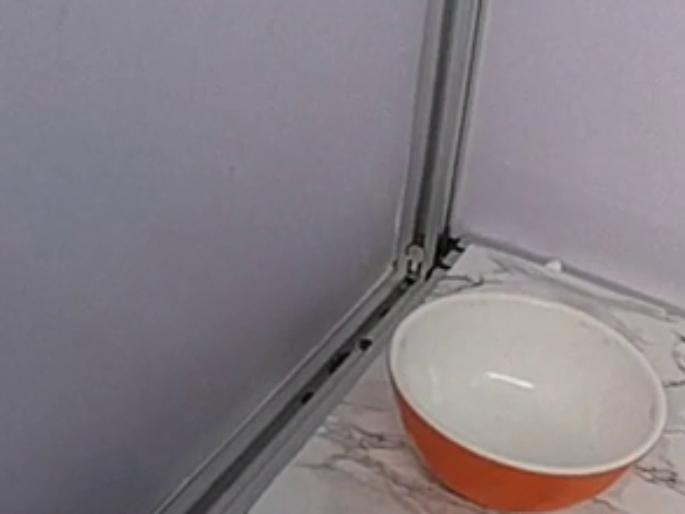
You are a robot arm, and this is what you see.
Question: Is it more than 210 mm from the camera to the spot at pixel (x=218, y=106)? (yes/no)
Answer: yes

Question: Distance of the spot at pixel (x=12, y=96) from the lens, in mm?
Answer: Approximately 217 mm.

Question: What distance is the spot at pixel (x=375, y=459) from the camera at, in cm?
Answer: About 34.1 cm from the camera.

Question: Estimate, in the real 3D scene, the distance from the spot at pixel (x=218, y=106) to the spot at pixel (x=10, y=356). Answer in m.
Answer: Roughly 0.132 m in a straight line.

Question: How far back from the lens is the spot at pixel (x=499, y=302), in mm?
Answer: Somewhere near 360 mm.

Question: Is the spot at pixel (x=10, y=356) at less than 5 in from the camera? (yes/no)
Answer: no

